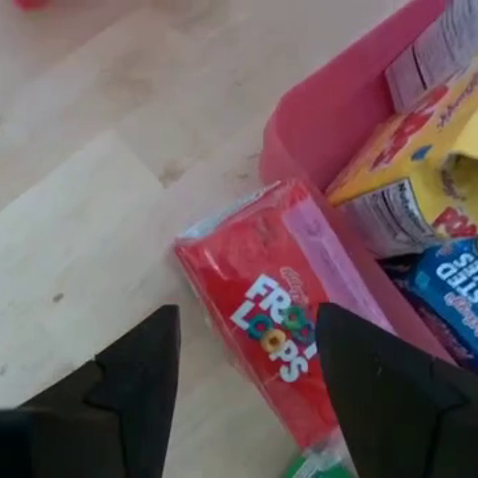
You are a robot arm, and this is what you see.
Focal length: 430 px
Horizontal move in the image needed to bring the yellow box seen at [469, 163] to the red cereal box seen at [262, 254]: left.
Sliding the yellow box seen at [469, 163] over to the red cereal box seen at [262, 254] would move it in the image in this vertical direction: down.
